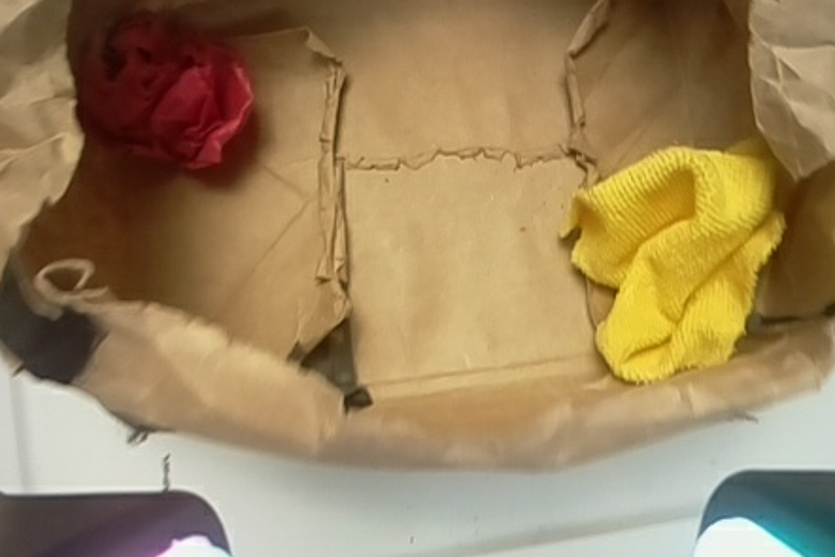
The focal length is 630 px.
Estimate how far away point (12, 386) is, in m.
0.246
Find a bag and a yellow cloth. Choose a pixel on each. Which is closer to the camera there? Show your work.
Bag: pixel (441, 423), depth ~ 12.3 cm
Yellow cloth: pixel (684, 255), depth ~ 20.8 cm
Compare the depths: 12.3 < 20.8
Answer: bag
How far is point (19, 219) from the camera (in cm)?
13.7
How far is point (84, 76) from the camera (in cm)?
21.2
